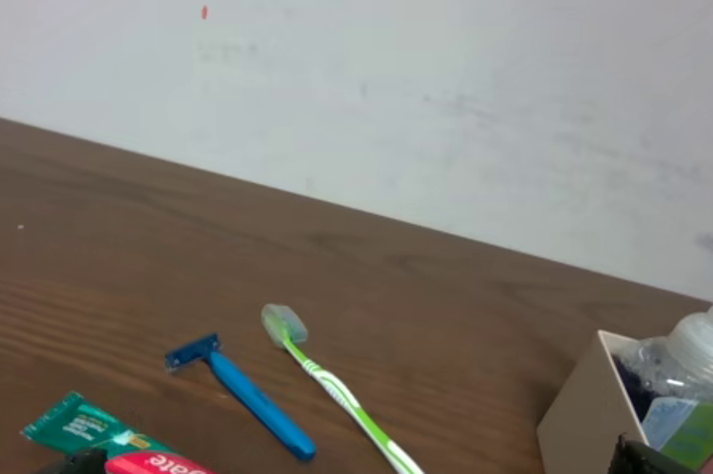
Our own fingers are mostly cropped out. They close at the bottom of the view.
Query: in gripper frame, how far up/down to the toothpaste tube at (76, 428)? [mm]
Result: 115 millimetres down.
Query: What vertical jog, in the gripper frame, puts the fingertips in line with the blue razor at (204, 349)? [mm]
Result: 117 millimetres down.
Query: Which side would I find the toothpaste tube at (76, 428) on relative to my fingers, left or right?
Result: Left.
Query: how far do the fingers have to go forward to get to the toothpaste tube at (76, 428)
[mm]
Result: Around 142 millimetres.
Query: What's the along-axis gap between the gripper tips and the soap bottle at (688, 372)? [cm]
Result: Around 16.0 centimetres.
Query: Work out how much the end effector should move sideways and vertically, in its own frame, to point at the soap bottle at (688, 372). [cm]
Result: 18.3 centimetres right / 9.1 centimetres down.
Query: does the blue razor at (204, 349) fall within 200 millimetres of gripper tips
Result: No.
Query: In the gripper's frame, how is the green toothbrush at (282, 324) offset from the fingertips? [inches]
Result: 1.9 inches left / 4.8 inches down / 10.3 inches forward.
